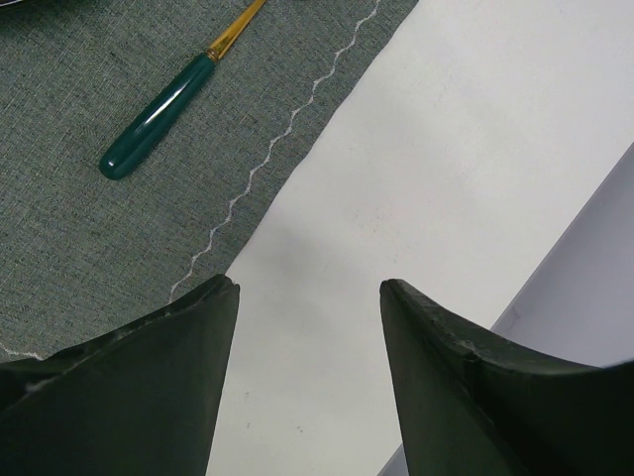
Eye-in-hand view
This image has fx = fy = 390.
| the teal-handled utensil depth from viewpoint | 20.8cm |
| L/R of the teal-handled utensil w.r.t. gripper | left |
